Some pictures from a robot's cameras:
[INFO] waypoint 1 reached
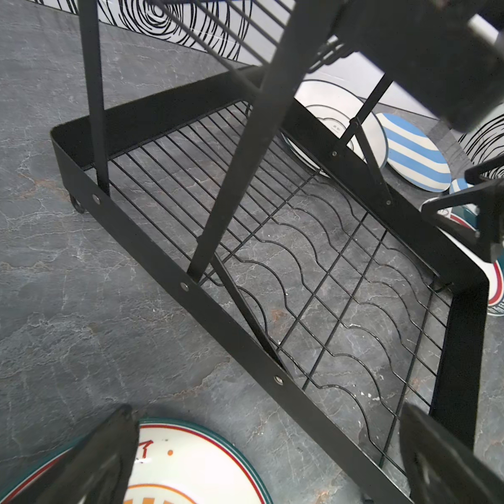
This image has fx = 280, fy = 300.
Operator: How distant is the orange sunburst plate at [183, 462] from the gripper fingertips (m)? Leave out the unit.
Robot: 0.147
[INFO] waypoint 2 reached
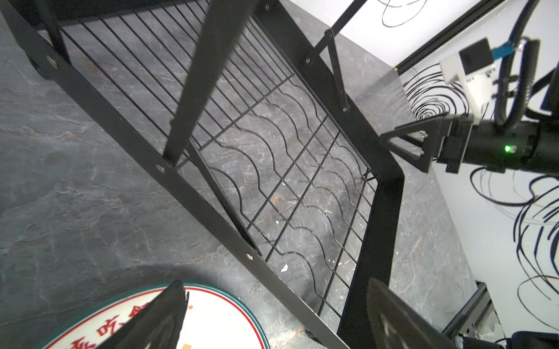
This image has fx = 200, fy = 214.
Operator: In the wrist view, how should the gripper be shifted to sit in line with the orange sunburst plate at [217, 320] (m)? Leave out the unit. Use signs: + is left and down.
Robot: 0.054, 0.100
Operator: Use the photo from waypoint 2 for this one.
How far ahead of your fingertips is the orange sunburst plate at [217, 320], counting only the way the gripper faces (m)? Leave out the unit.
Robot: 0.040
